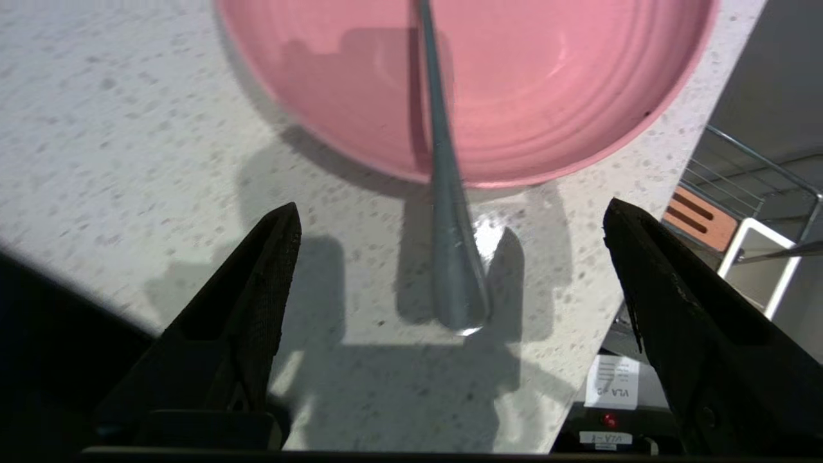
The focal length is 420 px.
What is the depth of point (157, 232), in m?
0.165
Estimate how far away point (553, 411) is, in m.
0.172
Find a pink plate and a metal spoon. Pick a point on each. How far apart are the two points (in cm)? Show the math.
Pink plate: at (567, 69), depth: about 17.6 cm
Metal spoon: at (461, 291), depth: about 17.3 cm
Offset across the image: about 10.4 cm
Depth offset = 17.6 - 17.3 = 0.3 cm
Straight-line distance = sqrt(offset across the image^2 + depth offset^2) = sqrt(10.4^2 + 0.3^2) = 10.4 cm
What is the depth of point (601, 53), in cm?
17.6
